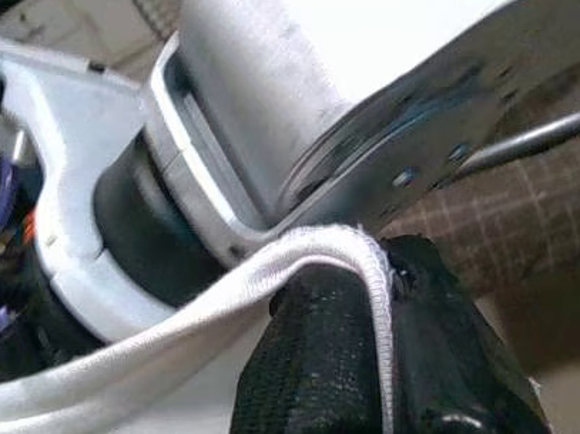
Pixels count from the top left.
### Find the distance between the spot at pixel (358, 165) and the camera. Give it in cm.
about 9.6 cm

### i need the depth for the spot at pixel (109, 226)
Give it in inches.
about 5.0 in

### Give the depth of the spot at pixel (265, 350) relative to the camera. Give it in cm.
about 6.9 cm

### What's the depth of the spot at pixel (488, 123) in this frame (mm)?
about 116 mm

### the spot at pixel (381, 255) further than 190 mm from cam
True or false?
false

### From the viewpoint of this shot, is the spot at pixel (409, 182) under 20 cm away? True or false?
true

